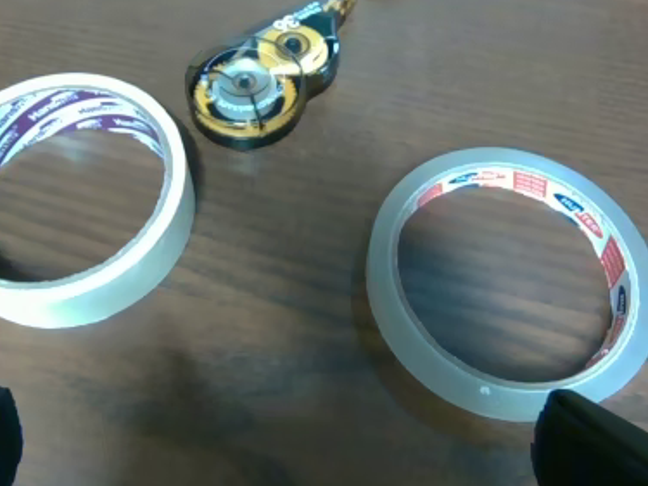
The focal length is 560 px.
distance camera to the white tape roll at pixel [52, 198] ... 20 centimetres.
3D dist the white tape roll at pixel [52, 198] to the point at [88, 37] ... 8 centimetres.
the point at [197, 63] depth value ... 23 centimetres.
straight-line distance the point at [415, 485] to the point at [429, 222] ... 9 centimetres.
